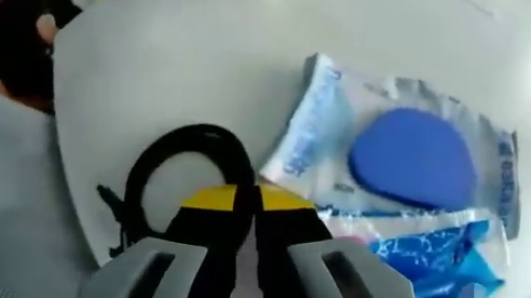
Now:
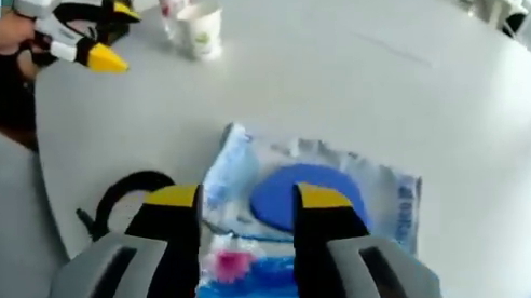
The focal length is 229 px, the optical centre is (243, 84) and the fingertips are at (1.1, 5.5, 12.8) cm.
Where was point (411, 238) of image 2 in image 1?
[514, 202]
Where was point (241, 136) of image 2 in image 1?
[328, 71]
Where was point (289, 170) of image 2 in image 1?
[389, 117]
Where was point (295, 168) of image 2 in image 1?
[395, 115]
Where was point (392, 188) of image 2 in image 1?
[493, 143]
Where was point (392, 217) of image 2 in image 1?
[496, 178]
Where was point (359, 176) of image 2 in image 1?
[462, 126]
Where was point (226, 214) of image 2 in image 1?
[318, 180]
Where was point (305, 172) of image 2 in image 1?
[410, 119]
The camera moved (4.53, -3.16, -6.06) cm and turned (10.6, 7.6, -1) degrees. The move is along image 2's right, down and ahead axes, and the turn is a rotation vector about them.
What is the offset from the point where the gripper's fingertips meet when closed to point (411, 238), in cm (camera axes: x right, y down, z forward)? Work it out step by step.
Match in image 1: (514, 202)
Lens distortion: too large to triangulate
Depth by eye ≈ 12.0 cm
Right of the camera ≈ 14.2 cm
Down from the camera ≈ 13.1 cm
Offset = (right, down, depth) - fingertips = (14.2, 13.1, 12.0) - (1.1, 5.5, 12.8) = (13.1, 7.6, -0.8) cm
If I closed now, would that point be between the fingertips? no
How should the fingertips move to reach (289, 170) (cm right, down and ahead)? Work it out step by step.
Match in image 1: (389, 117)
Lens distortion: too large to triangulate
Depth by eye ≈ 20.7 cm
Right of the camera ≈ 4.4 cm
Down from the camera ≈ 8.3 cm
Offset = (right, down, depth) - fingertips = (4.4, 8.3, 20.7) - (1.1, 5.5, 12.8) = (3.3, 2.8, 7.9) cm
If I closed now, would that point be between the fingertips? no
